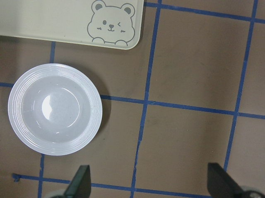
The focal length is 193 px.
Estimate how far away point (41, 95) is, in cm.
47.1
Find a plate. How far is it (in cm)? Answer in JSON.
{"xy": [55, 109], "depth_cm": 48.2}
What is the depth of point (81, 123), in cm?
48.2
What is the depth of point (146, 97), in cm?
49.0
